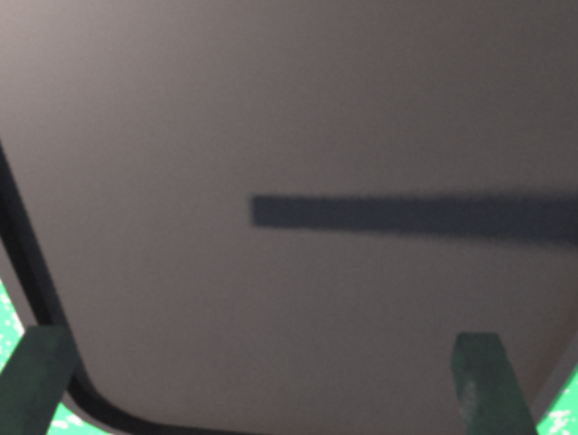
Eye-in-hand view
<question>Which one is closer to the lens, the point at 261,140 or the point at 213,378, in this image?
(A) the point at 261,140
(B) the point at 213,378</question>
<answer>(A) the point at 261,140</answer>
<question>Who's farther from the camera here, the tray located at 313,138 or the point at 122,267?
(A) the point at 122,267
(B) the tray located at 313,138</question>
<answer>(A) the point at 122,267</answer>
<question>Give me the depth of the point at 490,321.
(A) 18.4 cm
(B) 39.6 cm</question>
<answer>(A) 18.4 cm</answer>
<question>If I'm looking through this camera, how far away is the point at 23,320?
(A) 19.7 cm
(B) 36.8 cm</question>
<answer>(A) 19.7 cm</answer>
